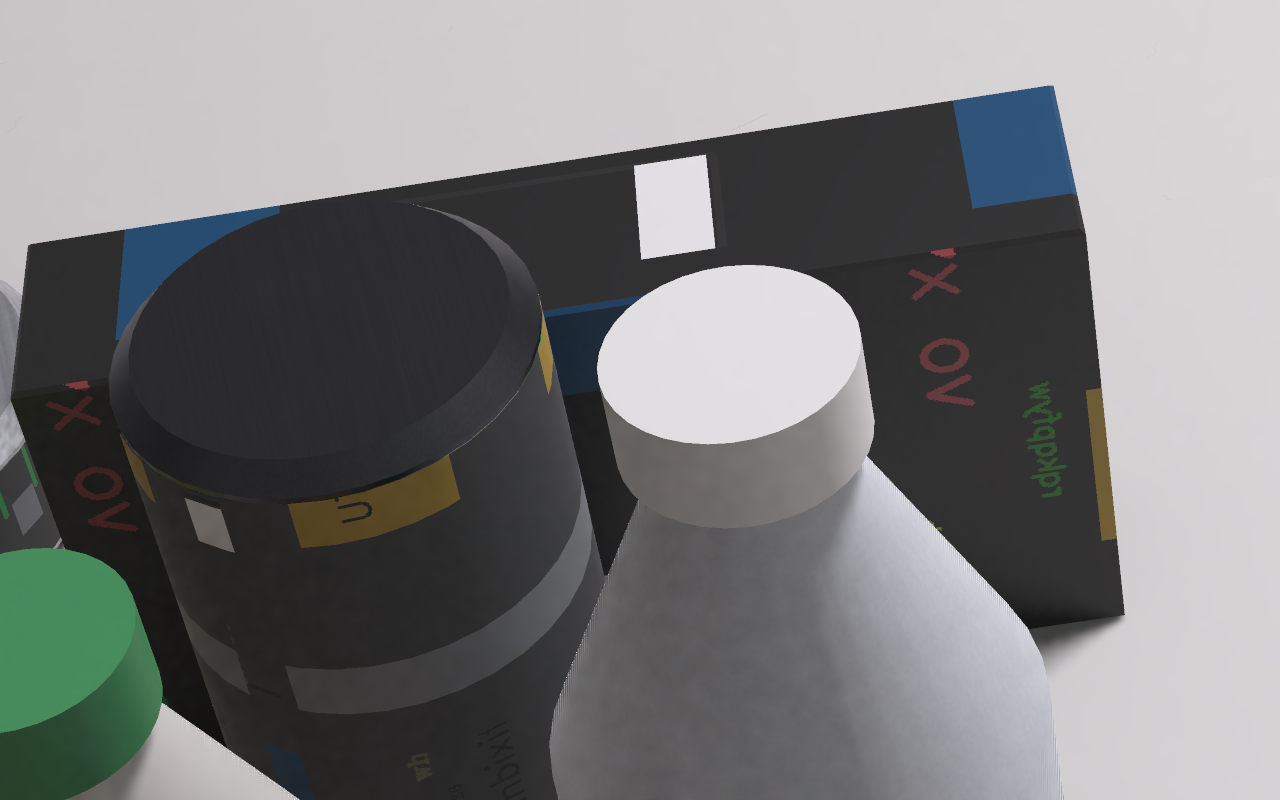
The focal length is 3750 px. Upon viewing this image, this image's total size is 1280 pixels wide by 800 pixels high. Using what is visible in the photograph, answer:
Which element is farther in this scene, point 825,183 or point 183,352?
point 825,183

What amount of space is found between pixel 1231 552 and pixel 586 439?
123 mm

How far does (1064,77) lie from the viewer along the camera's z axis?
0.772 m

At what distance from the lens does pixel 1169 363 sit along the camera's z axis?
70.3cm

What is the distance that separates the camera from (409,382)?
546 millimetres

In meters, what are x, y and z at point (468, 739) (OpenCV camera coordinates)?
(-0.026, 0.052, 0.574)

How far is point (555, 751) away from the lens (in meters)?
0.461

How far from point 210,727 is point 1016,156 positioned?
0.176 m

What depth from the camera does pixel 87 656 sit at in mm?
433

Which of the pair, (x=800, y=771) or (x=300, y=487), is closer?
(x=800, y=771)

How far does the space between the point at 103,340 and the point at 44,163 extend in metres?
0.198

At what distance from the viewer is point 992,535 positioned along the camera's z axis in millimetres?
642

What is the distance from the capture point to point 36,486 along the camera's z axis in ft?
2.289

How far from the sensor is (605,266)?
24.01 inches

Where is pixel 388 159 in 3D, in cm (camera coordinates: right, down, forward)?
(-5.3, -5.1, 78.7)

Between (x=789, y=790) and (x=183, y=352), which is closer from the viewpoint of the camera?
(x=789, y=790)

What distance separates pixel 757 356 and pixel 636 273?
0.188 meters

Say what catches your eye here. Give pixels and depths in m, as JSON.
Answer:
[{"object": "can", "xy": [365, 499], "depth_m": 0.538}]
